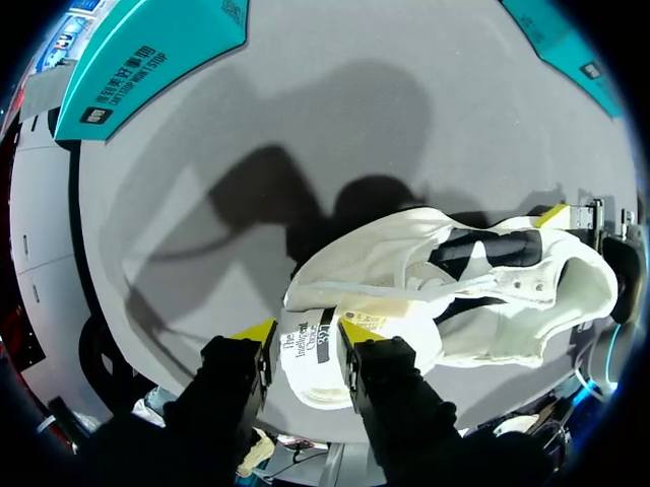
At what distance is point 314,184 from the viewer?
180 millimetres

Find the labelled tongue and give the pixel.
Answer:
[310, 350]

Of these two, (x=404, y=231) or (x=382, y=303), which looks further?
(x=404, y=231)

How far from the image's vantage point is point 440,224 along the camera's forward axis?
0.153m

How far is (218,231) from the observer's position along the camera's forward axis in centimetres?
21.2

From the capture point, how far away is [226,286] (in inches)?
8.84

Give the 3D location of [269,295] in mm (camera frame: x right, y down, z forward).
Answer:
(-48, 56, 214)

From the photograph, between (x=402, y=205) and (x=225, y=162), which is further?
(x=225, y=162)

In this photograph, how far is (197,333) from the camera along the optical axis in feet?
0.850

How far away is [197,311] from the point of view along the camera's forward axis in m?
0.248

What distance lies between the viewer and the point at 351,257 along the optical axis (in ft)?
0.514

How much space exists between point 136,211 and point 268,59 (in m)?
0.281

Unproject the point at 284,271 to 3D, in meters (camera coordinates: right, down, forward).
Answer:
(-0.030, 0.029, 0.204)

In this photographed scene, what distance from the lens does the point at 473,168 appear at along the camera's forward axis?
0.145m

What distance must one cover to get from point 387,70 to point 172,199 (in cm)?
27.6

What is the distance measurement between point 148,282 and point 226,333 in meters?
0.166

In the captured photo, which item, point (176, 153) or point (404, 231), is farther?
point (176, 153)

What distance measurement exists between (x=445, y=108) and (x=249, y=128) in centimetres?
18.5
